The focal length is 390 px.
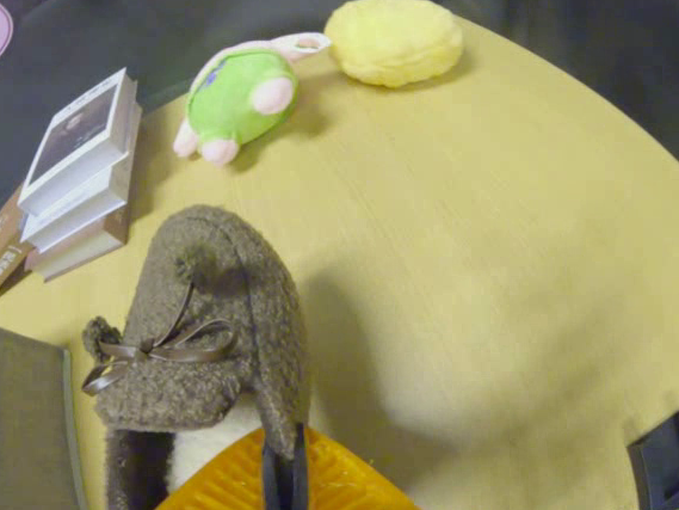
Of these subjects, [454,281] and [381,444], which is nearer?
[381,444]

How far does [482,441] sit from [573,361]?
0.301ft

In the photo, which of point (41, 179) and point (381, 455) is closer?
point (381, 455)

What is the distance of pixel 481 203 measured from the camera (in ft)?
1.081

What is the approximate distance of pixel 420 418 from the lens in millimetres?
245

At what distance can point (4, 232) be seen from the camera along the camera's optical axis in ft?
1.396

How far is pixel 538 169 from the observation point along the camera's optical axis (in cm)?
33.2

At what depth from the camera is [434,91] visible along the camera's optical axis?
415 millimetres

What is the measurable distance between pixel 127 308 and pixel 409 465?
329mm

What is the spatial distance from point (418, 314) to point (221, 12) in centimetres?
71.5

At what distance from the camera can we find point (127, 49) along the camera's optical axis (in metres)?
0.601

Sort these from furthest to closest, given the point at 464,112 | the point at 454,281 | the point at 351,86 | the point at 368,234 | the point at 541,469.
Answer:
the point at 351,86 > the point at 464,112 > the point at 368,234 > the point at 454,281 > the point at 541,469

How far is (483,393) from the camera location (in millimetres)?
243

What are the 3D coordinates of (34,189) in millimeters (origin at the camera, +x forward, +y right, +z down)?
(373, -373, -104)

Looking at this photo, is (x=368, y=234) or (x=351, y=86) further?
(x=351, y=86)

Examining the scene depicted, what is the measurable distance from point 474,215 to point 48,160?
0.519 m

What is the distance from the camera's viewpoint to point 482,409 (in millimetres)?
237

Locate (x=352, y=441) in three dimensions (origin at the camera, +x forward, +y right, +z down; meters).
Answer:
(0.246, 0.013, 0.149)

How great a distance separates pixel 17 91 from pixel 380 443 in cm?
97.3

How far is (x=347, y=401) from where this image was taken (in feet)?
0.868

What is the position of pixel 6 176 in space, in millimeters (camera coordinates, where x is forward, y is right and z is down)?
(695, -812, -250)

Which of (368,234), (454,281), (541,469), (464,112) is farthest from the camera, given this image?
(464,112)

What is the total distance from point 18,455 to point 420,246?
16.59 inches
